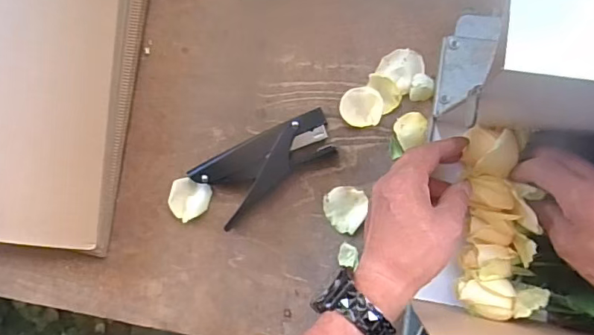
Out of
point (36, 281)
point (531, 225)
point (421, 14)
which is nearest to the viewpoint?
point (531, 225)

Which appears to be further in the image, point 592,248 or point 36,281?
point 36,281

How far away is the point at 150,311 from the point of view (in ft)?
1.771

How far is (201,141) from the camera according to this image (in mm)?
531

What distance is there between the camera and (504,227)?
16.92 inches

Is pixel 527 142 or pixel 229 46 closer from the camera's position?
pixel 527 142

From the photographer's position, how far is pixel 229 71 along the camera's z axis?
1.733ft

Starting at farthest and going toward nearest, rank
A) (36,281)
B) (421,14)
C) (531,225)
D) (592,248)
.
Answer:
(36,281)
(421,14)
(531,225)
(592,248)

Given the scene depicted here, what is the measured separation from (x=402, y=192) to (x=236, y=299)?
0.234 metres

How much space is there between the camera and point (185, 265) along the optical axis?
535 mm

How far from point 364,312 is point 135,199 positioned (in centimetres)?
29.8

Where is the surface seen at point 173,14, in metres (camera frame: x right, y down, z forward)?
(-0.138, -0.170, 0.534)

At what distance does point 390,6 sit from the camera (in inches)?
19.74

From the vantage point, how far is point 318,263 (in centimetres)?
51.8

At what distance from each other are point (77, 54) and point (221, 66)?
0.151m

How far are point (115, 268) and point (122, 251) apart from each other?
19 mm

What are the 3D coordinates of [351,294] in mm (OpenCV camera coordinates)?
(38, 89, 359)

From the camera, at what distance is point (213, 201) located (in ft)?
1.737

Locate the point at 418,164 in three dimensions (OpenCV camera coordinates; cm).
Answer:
(9.7, -0.3, 39.9)

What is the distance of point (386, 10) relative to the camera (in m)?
0.502

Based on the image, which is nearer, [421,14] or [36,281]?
[421,14]

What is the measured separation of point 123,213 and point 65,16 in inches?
8.63

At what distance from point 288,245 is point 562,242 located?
0.251m
